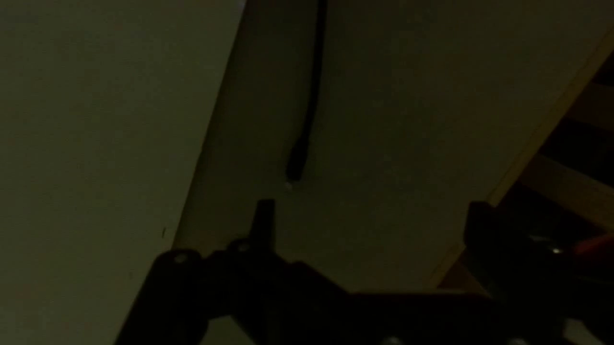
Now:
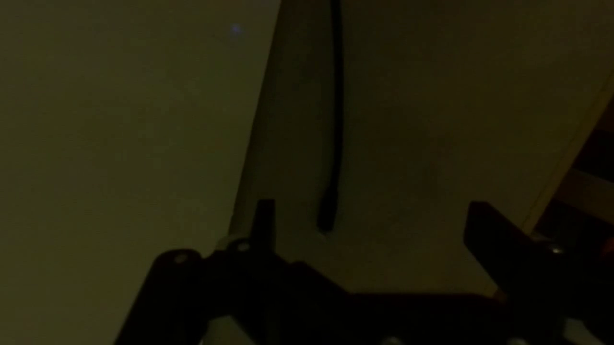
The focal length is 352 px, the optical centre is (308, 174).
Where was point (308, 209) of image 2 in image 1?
[279, 156]
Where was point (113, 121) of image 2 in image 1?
[84, 37]
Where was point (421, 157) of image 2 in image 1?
[397, 117]
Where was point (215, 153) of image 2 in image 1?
[187, 85]
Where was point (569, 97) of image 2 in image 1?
[549, 72]
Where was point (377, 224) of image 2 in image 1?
[346, 181]
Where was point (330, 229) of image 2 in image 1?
[298, 180]
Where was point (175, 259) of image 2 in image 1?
on the gripper
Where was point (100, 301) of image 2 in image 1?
[59, 227]
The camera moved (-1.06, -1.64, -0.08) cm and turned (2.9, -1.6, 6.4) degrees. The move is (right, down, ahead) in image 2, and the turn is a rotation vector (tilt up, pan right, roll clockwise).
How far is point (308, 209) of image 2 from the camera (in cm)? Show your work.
Same point in image 1: (279, 156)
Lens distortion: small
Without the rotation = (279, 156) rotated by (-2.9, 1.6, -6.4) degrees = (288, 177)
Parallax in y = 177 - 209 = -32 px
Pixels from centre = 177 - 174 = 3 px
Depth = (focal length × move down - pixels from centre × move ahead) / parallax = (352 × (-1.64) - 3 × (-0.08)) / (-32) = (-577.28 - (-0.24)) / (-32) = -577.04 / (-32) = 18.0 cm
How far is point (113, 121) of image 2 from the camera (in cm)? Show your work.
Same point in image 1: (84, 37)
Lens distortion: small
Without the rotation = (84, 37) rotated by (-2.9, 1.6, -6.4) degrees = (89, 83)
Parallax in y = 83 - 121 = -38 px
Pixels from centre = 83 - 174 = -91 px
Depth = (focal length × move down - pixels from centre × move ahead) / parallax = (352 × (-1.64) - (-91) × (-0.08)) / (-38) = (-577.28 - 7.28) / (-38) = -584.56 / (-38) = 15.4 cm
